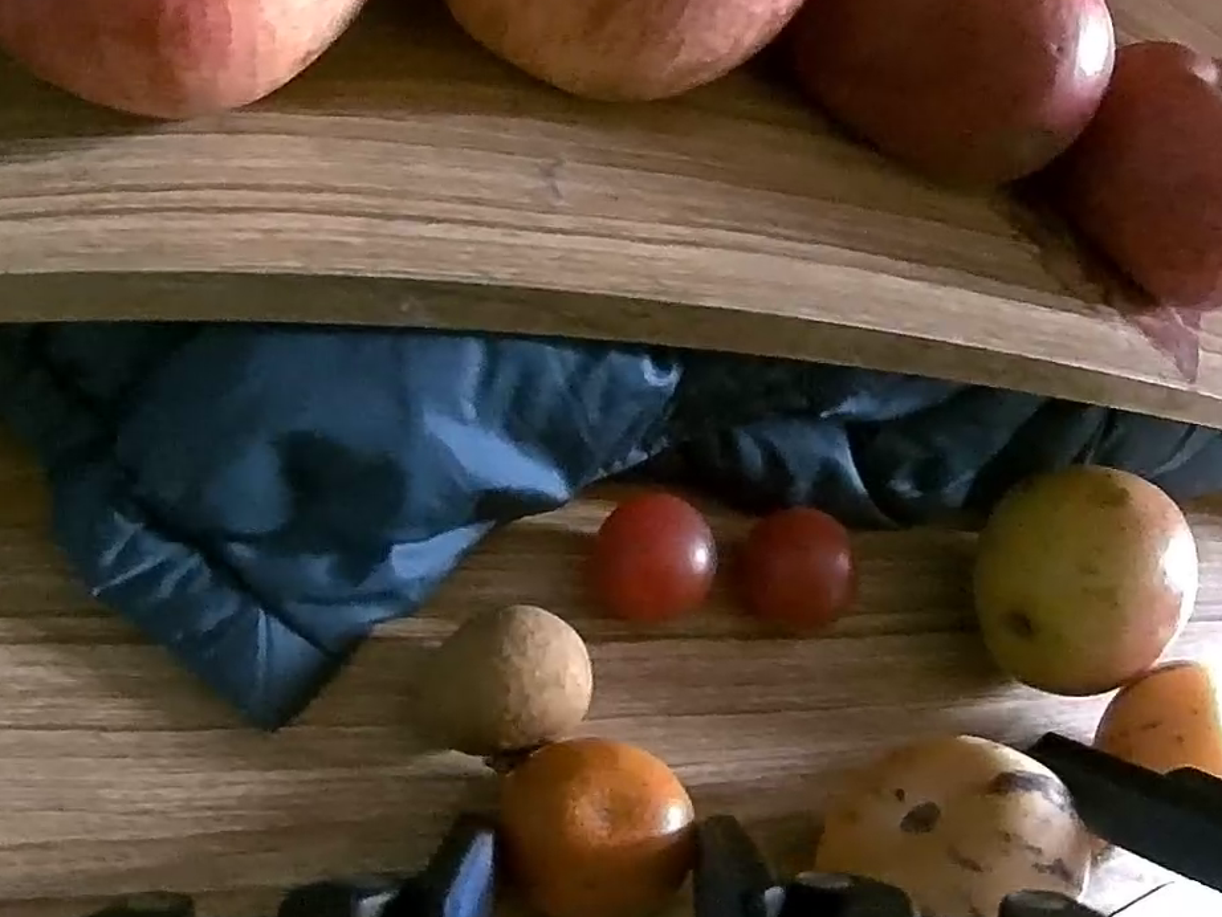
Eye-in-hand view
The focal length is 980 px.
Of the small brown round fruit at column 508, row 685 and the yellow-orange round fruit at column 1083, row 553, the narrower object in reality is the small brown round fruit.
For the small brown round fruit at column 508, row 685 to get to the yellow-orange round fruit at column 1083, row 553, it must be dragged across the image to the right.
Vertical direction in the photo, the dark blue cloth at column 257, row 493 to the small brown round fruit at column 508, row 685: down.
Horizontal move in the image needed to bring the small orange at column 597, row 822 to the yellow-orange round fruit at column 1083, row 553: right.
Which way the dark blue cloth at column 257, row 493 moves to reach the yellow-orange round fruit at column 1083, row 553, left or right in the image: right.
